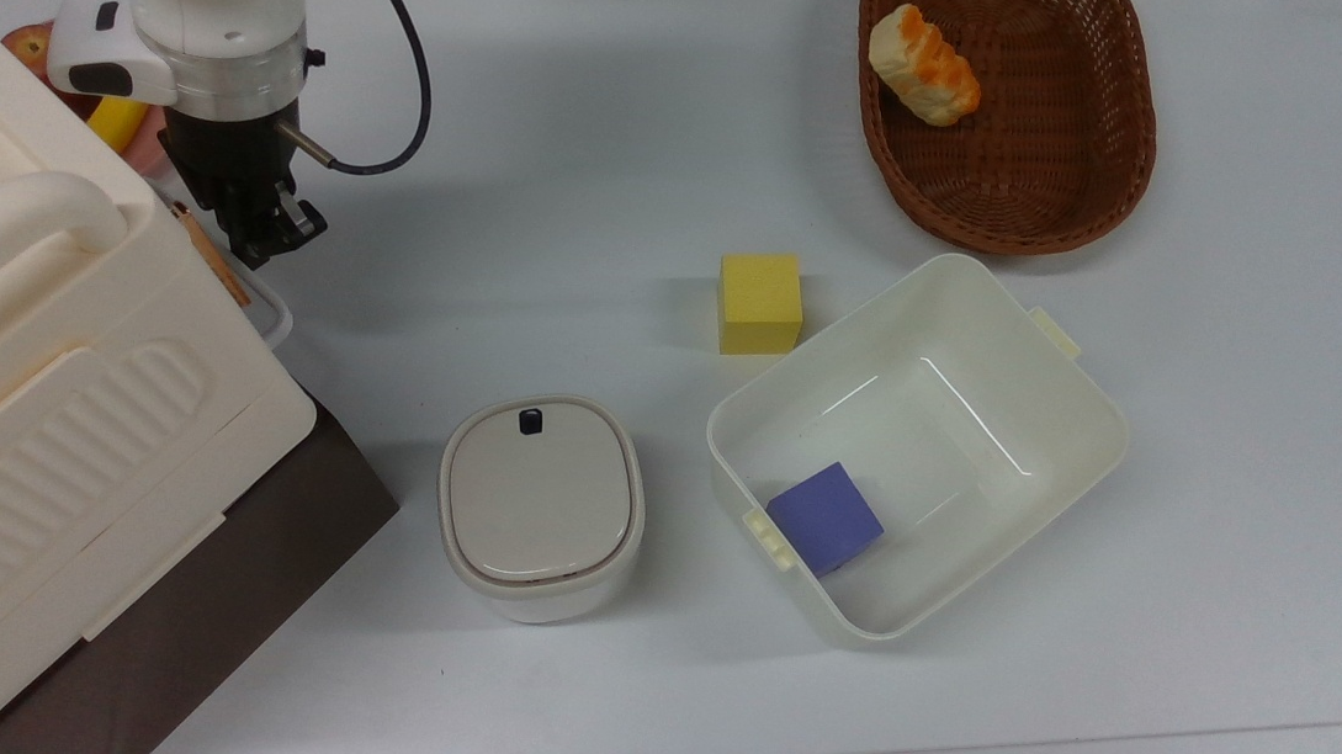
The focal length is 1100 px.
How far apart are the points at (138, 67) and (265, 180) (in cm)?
10.7
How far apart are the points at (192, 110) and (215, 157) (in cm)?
4.4
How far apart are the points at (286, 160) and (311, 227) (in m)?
0.046
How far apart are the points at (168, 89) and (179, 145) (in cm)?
6.3
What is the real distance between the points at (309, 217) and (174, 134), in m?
0.093
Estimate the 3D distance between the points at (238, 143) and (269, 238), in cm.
9.1
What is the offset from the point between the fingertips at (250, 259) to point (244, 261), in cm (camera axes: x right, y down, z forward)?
0.2, 0.2, -1.7
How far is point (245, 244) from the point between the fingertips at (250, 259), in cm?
3.1
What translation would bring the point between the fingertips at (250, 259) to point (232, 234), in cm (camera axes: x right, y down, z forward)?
0.1, -1.5, -3.4
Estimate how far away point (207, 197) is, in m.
0.707
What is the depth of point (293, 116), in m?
0.645
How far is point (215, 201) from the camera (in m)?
0.703
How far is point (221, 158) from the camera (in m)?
0.630
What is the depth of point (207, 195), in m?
0.703
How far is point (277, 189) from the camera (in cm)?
67.3
